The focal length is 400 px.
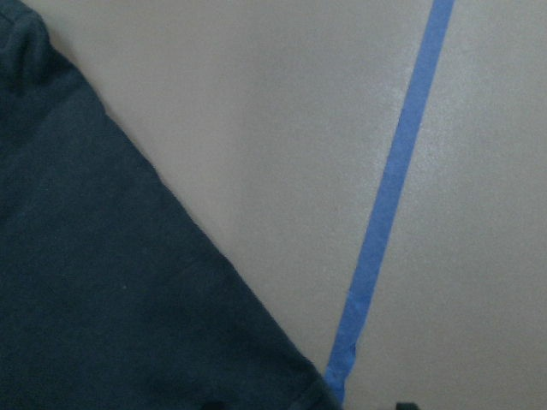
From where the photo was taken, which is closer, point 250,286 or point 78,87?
point 250,286

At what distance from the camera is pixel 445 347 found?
6.39 inches

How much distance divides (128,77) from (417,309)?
0.586 feet

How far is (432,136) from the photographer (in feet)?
0.613

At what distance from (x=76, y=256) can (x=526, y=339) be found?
7.76 inches

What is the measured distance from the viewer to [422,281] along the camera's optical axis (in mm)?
170

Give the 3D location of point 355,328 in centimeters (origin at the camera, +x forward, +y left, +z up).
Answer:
(16.6, -3.5, -5.2)

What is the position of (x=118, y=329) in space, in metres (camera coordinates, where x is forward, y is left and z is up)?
(0.171, 0.067, -0.054)

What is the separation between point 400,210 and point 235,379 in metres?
0.101

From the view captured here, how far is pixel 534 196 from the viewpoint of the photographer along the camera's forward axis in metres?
0.177

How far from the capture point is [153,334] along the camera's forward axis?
17.0cm

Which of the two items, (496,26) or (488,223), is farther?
(496,26)

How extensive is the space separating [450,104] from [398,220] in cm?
6.4

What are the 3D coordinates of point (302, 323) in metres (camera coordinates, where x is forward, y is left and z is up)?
(0.168, -0.012, -0.050)

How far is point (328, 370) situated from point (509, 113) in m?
0.145

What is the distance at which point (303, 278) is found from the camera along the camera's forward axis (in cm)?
17.3

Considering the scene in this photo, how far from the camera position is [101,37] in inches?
8.36

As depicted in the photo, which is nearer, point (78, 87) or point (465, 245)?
point (465, 245)

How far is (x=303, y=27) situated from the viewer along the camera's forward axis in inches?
8.13

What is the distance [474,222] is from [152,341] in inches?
5.88

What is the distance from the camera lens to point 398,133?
188 millimetres
